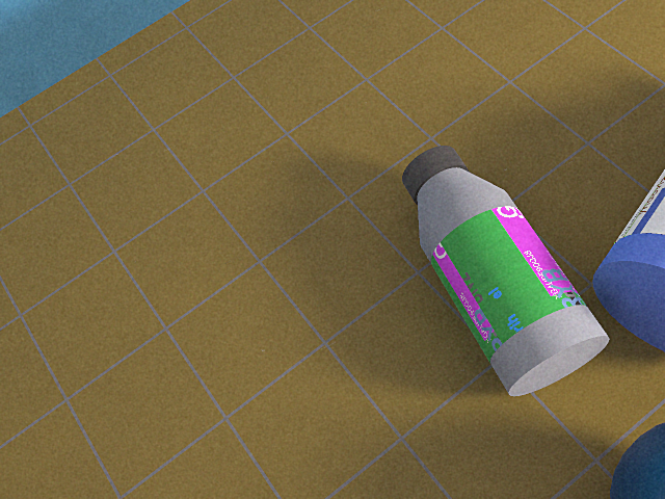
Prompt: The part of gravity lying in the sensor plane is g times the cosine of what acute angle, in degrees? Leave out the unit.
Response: 61

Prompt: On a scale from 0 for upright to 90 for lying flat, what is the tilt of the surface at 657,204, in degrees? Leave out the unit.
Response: 37

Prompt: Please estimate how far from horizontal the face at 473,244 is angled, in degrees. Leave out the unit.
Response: 22

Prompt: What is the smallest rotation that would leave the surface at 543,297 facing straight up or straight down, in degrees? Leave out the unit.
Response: 9

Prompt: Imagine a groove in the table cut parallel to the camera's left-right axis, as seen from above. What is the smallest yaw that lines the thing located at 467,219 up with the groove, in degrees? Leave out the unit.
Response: 66

